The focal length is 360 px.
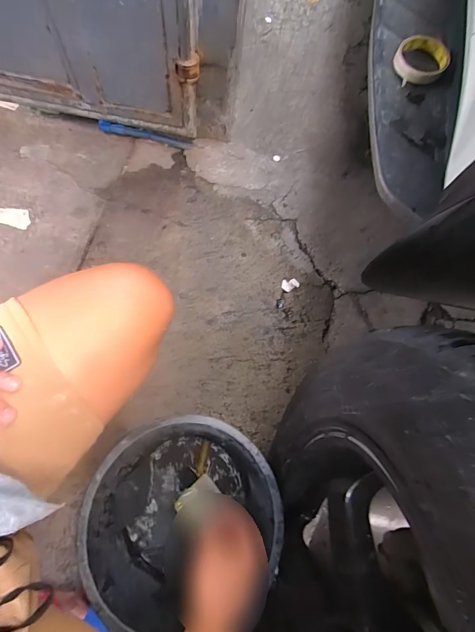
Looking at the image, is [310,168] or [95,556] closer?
[95,556]

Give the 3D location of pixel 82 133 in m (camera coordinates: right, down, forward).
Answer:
(-0.449, -0.532, 0.984)

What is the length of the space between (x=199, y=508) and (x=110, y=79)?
926mm

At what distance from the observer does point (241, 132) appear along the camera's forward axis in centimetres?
99.1

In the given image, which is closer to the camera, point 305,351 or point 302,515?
point 302,515

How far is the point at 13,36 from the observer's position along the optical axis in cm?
78.0

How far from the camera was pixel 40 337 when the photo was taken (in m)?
0.401

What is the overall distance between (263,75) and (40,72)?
0.617 metres

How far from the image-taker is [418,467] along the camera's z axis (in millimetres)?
237

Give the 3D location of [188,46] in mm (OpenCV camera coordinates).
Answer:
(-102, -558, 694)

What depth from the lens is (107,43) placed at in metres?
0.747

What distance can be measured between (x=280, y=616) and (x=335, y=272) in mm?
669

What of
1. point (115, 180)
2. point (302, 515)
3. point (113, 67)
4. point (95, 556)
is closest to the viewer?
point (95, 556)

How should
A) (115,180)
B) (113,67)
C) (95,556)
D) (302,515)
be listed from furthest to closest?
(115,180)
(113,67)
(302,515)
(95,556)

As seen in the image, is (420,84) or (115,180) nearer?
(420,84)

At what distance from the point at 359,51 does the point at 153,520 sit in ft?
4.524

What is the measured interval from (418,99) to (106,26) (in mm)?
652

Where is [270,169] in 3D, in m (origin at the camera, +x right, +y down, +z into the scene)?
(0.093, -0.415, 0.972)

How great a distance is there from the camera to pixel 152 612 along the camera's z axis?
0.513 m

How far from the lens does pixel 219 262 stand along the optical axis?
874mm

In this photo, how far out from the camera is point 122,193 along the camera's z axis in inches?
36.34

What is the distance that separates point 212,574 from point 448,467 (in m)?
0.335

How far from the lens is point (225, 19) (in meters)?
0.686
